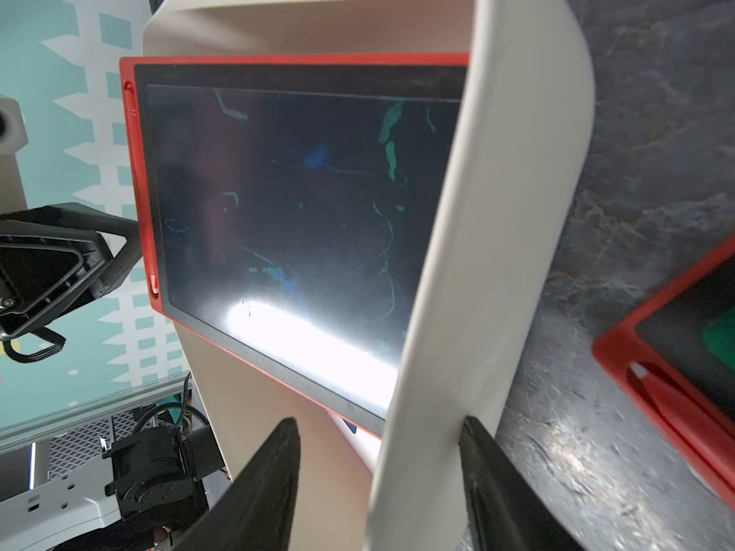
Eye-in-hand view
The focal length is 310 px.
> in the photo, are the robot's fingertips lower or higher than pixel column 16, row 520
Higher.
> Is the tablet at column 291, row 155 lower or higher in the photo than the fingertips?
Higher.
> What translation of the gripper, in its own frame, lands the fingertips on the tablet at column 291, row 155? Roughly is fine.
Left 4 centimetres, up 7 centimetres, forward 8 centimetres.
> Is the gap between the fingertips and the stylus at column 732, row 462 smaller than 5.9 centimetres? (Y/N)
N.
